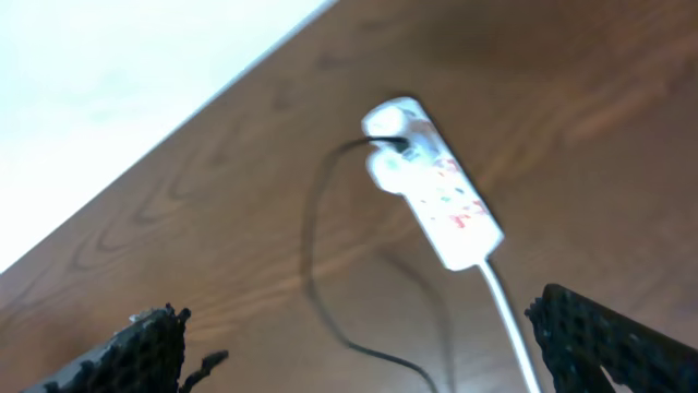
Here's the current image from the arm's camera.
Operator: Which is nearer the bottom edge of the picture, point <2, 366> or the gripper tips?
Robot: point <2, 366>
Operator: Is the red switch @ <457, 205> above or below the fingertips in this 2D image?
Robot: above
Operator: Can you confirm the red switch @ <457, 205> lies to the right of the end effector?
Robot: yes
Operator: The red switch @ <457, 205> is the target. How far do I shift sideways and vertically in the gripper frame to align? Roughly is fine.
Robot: 12 cm to the right and 10 cm down
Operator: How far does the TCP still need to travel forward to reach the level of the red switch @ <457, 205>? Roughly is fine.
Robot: 27 cm
